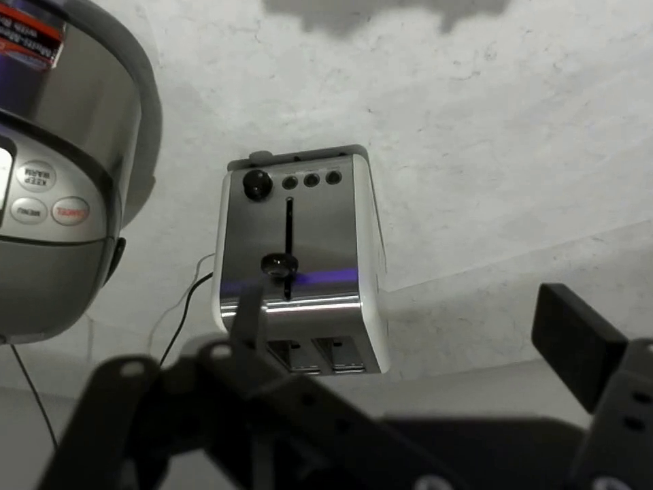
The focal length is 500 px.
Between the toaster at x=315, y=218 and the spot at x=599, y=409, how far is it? 39.0 centimetres
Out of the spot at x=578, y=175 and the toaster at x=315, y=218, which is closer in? the toaster at x=315, y=218
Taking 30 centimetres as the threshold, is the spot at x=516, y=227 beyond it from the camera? yes
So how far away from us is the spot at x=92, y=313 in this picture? 95.4 centimetres
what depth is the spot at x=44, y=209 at 30.4 centimetres
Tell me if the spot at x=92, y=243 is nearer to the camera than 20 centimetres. no
